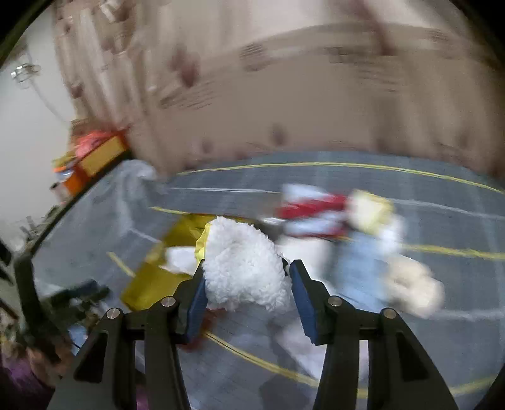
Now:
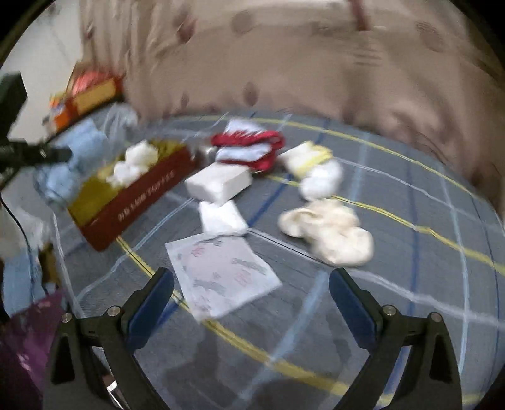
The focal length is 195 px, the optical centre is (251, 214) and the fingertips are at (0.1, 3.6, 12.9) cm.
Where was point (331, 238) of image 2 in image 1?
[418, 300]
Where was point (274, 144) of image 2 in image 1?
[340, 208]
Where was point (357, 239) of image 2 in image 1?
[433, 291]
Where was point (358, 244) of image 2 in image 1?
[434, 296]
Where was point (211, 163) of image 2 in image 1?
[282, 235]
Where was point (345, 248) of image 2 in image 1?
[428, 302]
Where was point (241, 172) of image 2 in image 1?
[321, 248]
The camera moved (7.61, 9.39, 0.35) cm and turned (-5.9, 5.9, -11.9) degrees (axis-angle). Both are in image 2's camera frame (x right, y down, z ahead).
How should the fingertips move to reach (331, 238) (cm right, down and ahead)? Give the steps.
Same point in image 1: (418, 300)
Lens distortion: too large to triangulate
Depth by eye ≈ 16.8 cm
Right of the camera ≈ 7.3 cm
Down from the camera ≈ 2.2 cm
From the fingertips = (right, down, depth) − fingertips = (7.3, 2.2, 16.8) − (0.1, 3.6, 12.9) = (7.2, -1.4, 3.9) cm
Between the fingers? no
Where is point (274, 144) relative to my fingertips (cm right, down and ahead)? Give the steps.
Same point in image 1: (340, 208)
Lens distortion: too large to triangulate
Depth by eye ≈ 28.2 cm
Right of the camera ≈ 3.5 cm
Down from the camera ≈ -10.6 cm
From the fingertips = (right, down, depth) − fingertips = (3.5, -10.6, 28.2) − (0.1, 3.6, 12.9) = (3.4, -14.2, 15.3) cm
Between the fingers? no
